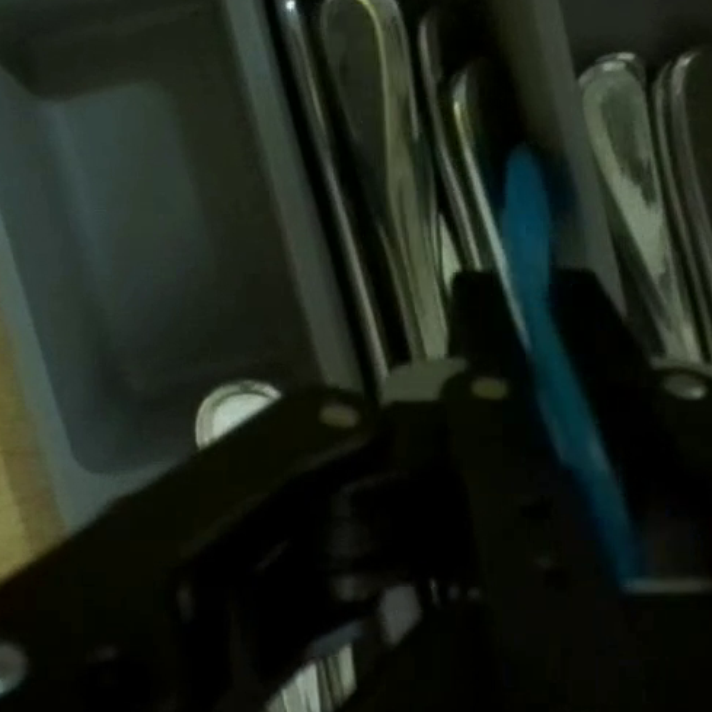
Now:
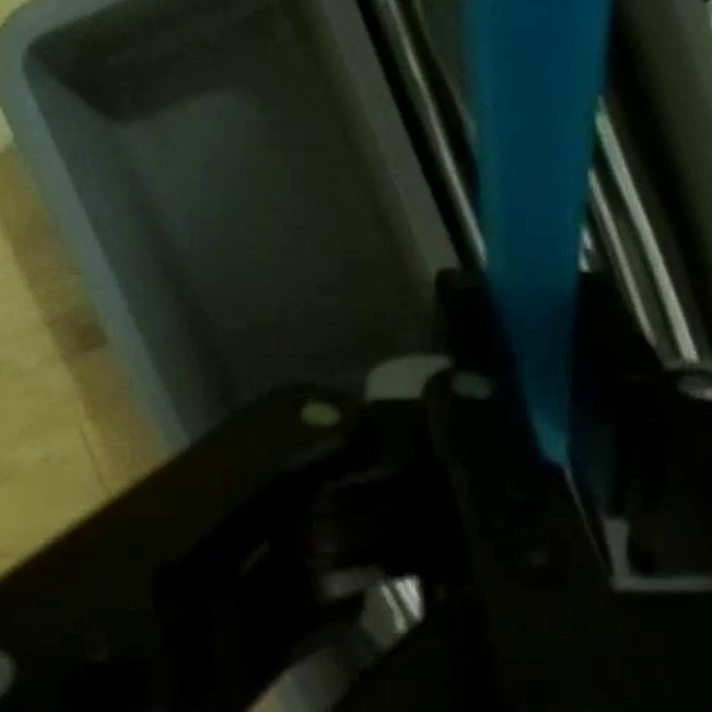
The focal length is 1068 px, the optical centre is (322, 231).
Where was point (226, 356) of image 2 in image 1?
[109, 330]
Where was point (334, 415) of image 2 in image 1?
on the gripper
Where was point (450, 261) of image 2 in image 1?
[315, 262]
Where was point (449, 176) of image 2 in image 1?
[330, 188]
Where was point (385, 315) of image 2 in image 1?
[263, 313]
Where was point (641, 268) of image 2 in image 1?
hidden
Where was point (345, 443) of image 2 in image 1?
on the gripper
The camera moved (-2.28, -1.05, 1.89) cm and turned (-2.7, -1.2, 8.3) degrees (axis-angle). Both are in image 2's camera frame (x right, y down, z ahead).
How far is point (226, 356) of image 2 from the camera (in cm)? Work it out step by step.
Match in image 1: (109, 330)
Lens distortion: small
Without the rotation = (109, 330) rotated by (2.7, 1.2, -8.3) degrees = (146, 307)
Shift in x = 146 − 226 = -80 px
Pixels from centre = 146 − 322 = -176 px
Depth = (focal length × move right − pixels from centre × move ahead) ÷ shift = (1068 × (-2.28) − (-176) × 1.89) ÷ (-80) = (-2435.04 − (-332.64)) ÷ (-80) = -2102.4 ÷ (-80) = 26.3 cm
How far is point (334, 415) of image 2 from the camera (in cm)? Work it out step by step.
Match in image 1: it moves with the camera, so can't triangulate
Estimated depth ≈ 11.9 cm
